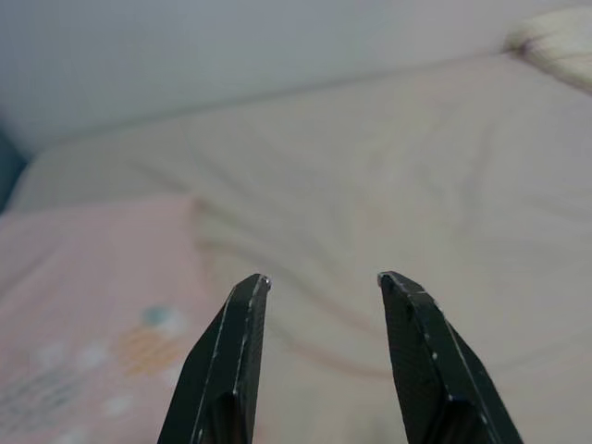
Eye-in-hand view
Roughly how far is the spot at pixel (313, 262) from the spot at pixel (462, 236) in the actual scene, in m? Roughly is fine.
About 0.23 meters.
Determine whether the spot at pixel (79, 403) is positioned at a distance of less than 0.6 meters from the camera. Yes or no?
Yes.
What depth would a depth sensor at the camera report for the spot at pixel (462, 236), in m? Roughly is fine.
About 0.56 meters.
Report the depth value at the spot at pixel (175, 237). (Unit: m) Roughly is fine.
About 0.51 meters.
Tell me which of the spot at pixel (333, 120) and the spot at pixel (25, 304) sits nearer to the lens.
The spot at pixel (25, 304).
